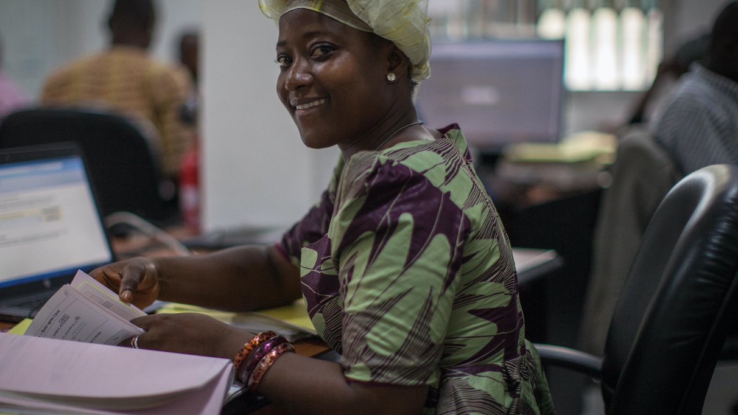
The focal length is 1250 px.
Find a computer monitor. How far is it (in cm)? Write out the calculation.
Location: (496, 90)
Opposite edges: (418, 90), (562, 92)
Size in the image = sqrt((562 - 418)**2 + (92 - 90)**2) = 144 px
Physical size ~ 40.8 cm
Distance = focal length * physical size / size in the image = 1250 * 40.8 / 144 = 354.2 cm
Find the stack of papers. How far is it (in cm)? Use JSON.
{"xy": [87, 382], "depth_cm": 133.4}
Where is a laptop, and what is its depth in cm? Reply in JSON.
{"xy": [16, 225], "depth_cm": 180.3}
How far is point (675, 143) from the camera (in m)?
2.789
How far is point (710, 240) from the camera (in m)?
1.436
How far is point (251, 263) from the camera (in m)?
1.813
